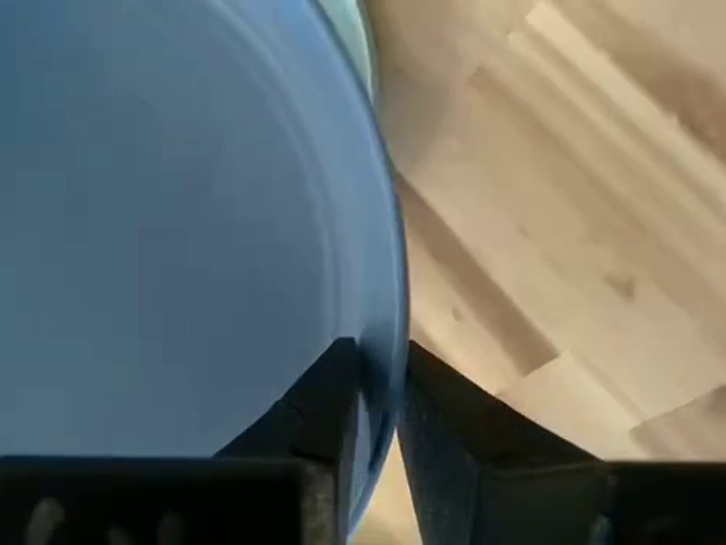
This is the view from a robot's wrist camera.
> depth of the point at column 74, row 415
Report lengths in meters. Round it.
0.13
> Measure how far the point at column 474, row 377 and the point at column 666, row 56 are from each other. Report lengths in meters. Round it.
0.15
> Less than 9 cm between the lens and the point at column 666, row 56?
no
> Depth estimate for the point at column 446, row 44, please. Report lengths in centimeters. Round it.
21
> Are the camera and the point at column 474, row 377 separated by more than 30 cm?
no
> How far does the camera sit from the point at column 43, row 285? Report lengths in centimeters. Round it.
13
